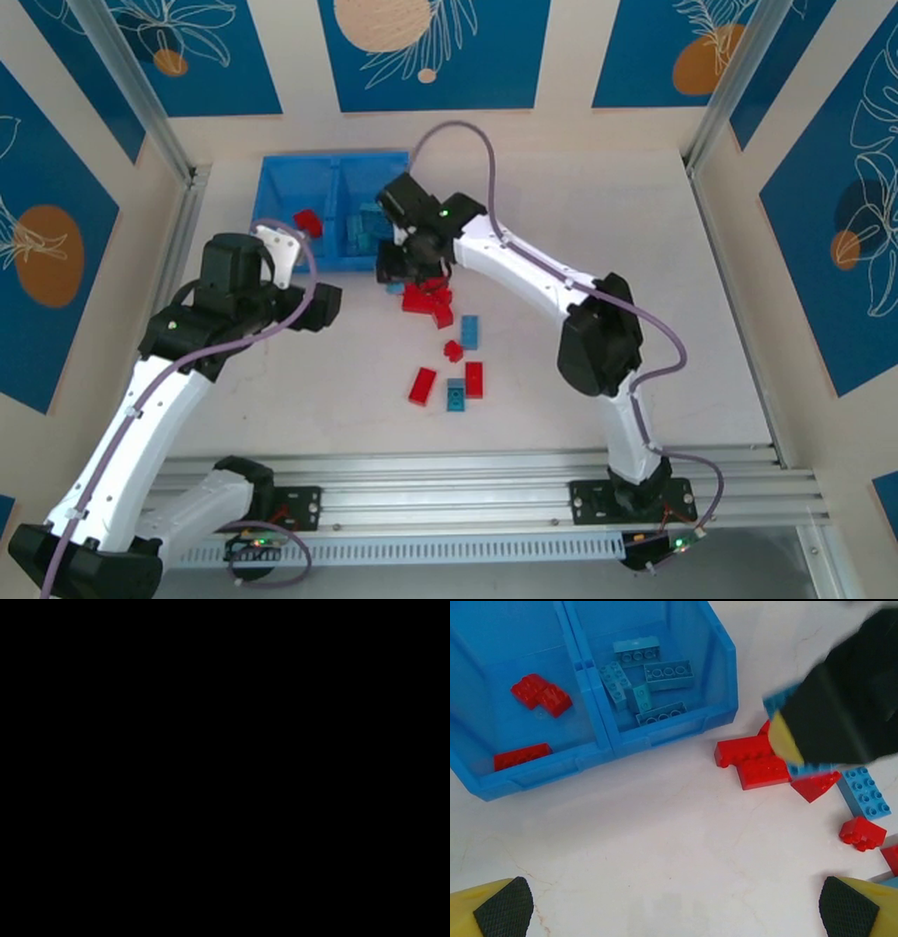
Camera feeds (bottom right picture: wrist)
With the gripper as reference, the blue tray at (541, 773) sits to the left.
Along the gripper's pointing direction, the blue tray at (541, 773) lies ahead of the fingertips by 22.3 centimetres.
